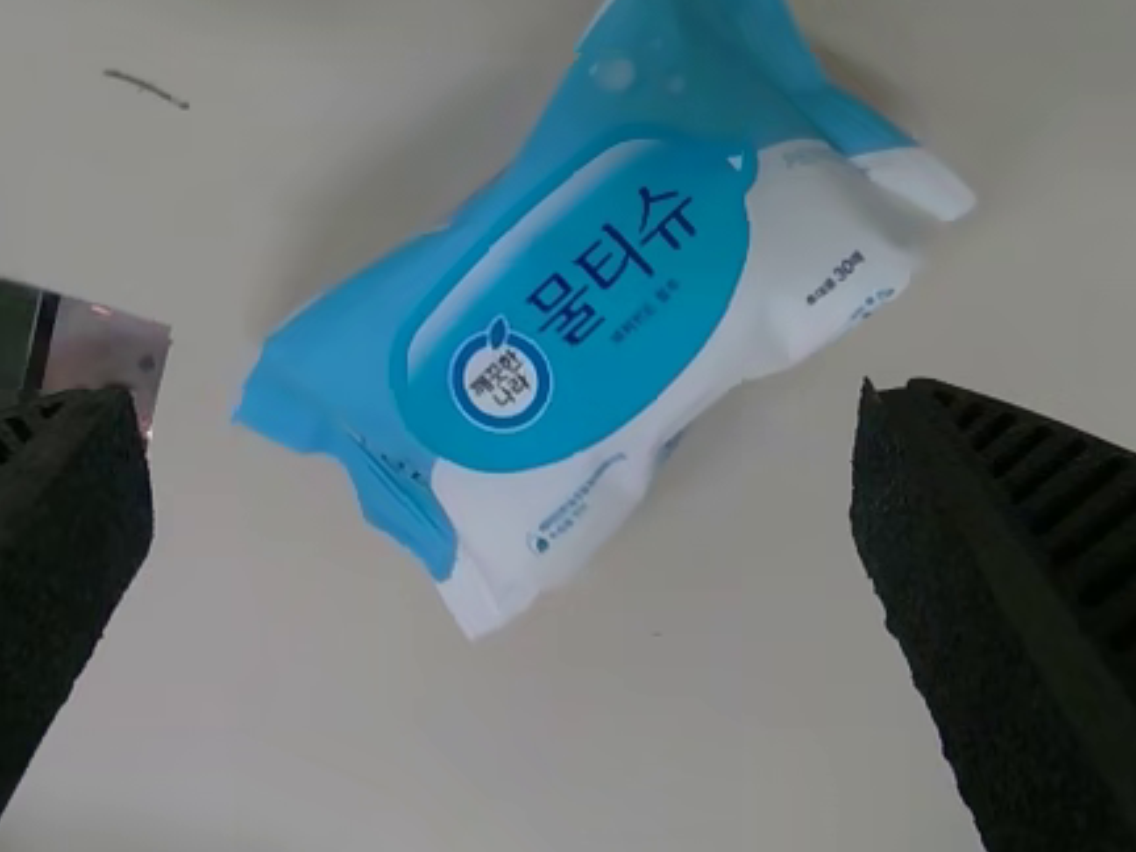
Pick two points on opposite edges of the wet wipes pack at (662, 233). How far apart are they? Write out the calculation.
Physical size ≈ 14.1 cm
Opposite edges: (379, 527), (821, 69)
Apparent size = sqrt((821 - 379)^2 + (527 - 69)^2) = 636 px
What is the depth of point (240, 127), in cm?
25.6
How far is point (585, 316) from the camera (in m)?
0.198
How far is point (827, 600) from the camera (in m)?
0.260
